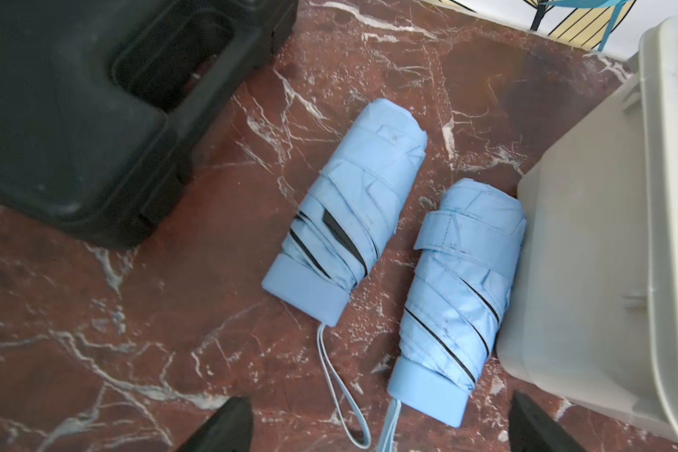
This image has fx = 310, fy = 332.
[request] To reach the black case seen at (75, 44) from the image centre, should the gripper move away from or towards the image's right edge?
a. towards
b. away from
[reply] b
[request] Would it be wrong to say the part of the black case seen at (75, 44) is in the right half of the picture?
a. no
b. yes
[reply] b
